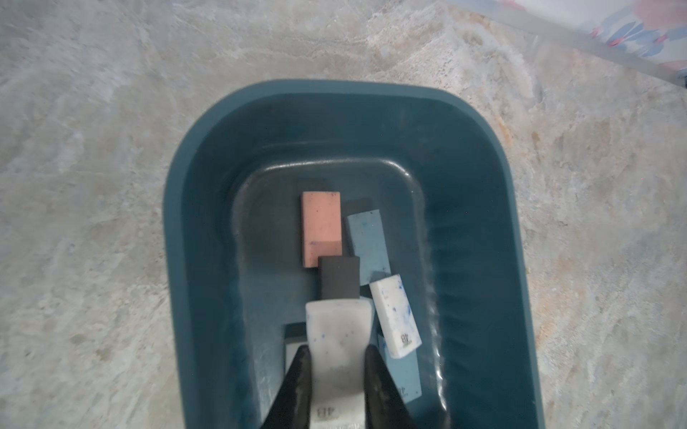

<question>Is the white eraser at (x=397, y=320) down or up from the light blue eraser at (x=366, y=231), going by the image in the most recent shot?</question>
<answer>down</answer>
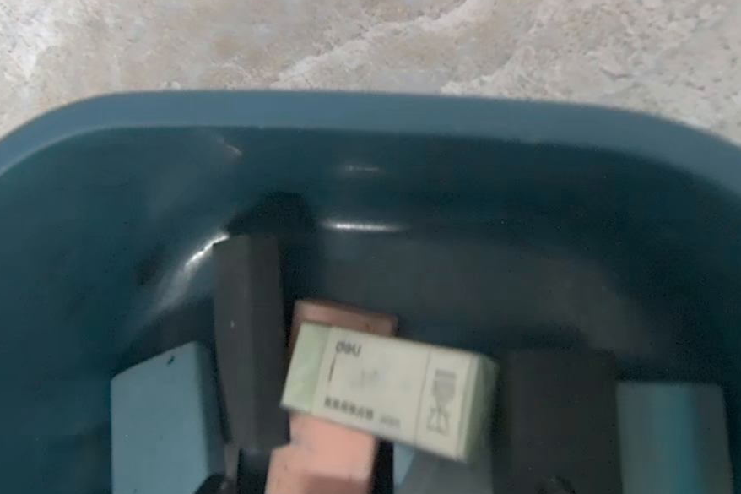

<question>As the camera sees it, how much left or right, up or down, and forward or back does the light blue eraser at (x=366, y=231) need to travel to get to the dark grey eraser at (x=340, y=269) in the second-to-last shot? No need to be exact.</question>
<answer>17 mm to the left, 20 mm down, 17 mm back</answer>
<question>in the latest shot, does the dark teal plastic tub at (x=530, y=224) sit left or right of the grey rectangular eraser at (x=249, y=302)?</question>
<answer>right</answer>
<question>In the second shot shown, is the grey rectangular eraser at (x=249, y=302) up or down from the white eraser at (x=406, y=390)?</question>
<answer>up</answer>
